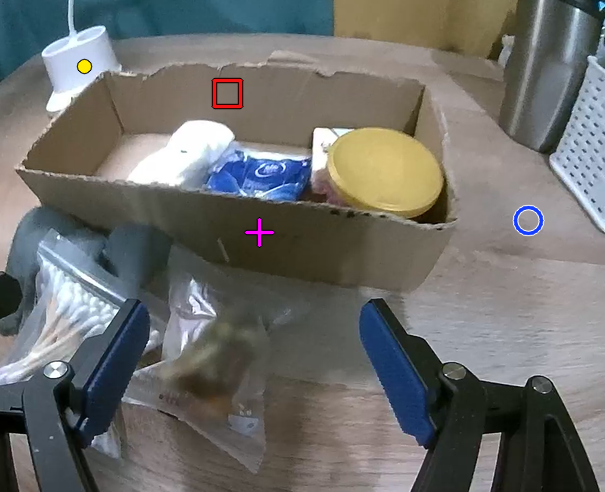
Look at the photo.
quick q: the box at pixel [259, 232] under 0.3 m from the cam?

Yes.

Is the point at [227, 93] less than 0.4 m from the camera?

Yes.

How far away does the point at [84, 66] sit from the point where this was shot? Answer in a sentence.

From where the picture was taken, the point at [84, 66] is about 0.292 m away.

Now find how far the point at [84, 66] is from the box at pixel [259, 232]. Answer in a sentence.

The real-world distance between the box at pixel [259, 232] and the point at [84, 66] is approximately 0.343 m.

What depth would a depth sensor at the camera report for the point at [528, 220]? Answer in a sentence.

The camera sees the point at [528, 220] at a depth of 0.214 m.

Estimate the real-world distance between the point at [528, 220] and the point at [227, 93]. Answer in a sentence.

The point at [227, 93] lies at a distance from the point at [528, 220] of about 0.249 m.

